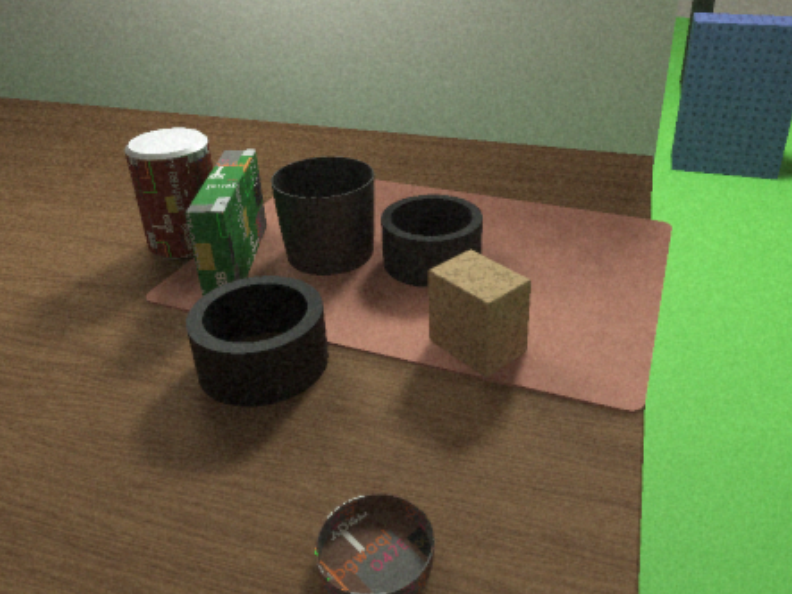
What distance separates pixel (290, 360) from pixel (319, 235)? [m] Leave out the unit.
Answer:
0.160
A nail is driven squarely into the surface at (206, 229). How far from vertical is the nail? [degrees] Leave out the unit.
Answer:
90
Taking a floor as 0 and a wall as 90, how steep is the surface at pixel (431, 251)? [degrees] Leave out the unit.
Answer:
90
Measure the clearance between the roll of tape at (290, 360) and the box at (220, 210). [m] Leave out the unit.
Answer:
0.047
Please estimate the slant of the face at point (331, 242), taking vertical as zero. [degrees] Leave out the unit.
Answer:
5
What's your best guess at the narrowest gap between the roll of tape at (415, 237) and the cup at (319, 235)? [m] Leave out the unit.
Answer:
0.008
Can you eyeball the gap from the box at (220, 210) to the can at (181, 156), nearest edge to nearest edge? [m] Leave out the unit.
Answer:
0.006
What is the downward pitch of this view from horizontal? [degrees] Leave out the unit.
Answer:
34
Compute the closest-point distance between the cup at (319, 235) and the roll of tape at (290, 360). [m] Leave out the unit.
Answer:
0.074
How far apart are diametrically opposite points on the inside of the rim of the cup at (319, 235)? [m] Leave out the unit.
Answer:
0.092
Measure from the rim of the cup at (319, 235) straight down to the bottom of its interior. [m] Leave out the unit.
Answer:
0.079
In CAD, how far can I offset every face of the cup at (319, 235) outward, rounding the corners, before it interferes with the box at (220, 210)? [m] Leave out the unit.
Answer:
0.026
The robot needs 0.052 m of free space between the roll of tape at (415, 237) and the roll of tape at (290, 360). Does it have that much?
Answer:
yes
